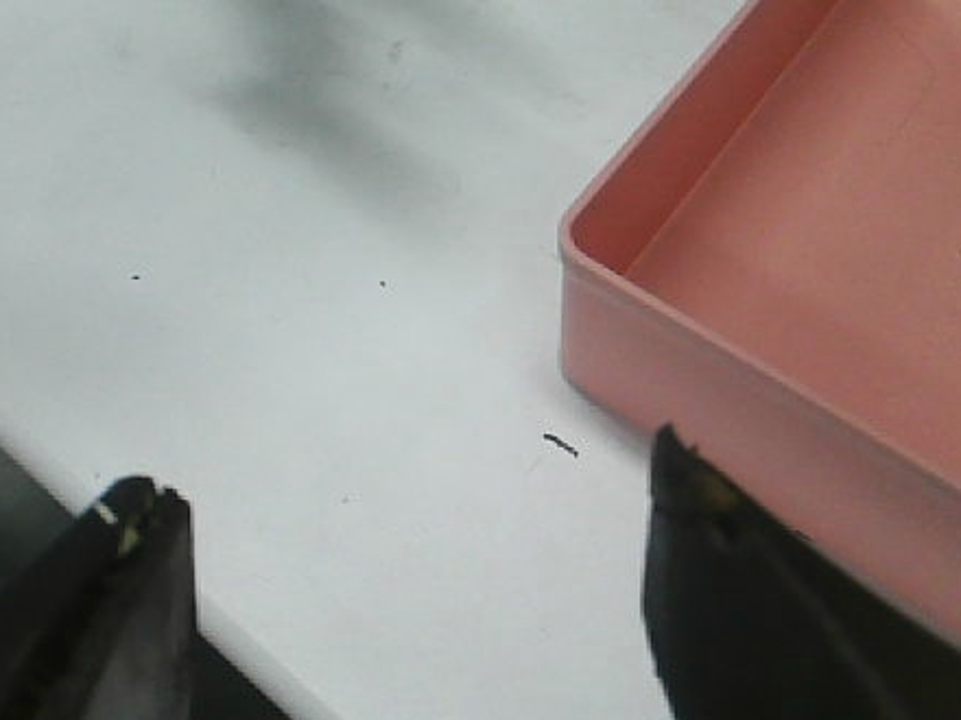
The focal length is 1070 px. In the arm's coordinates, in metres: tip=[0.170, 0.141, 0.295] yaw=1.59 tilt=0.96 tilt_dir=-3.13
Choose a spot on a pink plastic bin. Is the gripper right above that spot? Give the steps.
Pink plastic bin: at (831, 262)
Where the gripper would land: below the image
Error right in the image ≈ 0.179 m
Error up in the image ≈ 0.214 m
Image right, in the arm's axes = (cos(yaw), sin(yaw)) = (cos(1.59), sin(1.59)) = (-0.019, 1.000)
Image up, in the arm's axes = (-sin(yaw), cos(yaw)) = (-1.000, -0.019)
Move = error right × image right + error up × image up = 0.179 × (-0.019, 1.000) + 0.214 × (-1.000, -0.019) = (-0.217, 0.175) m
New position = tip + move = (0.170, 0.141) + (-0.217, 0.175) = (-0.047, 0.316) m
Length of the move = √((-0.217)² + 0.175²) = 0.279 m
Lined up (within 0.02 m)? 0.279 ≥ 0.02, so no
